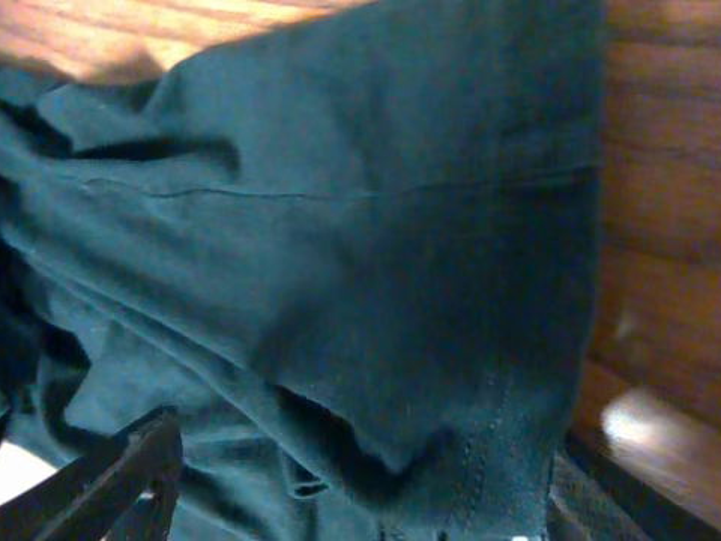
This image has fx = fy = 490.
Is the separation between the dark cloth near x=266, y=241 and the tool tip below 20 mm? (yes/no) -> no
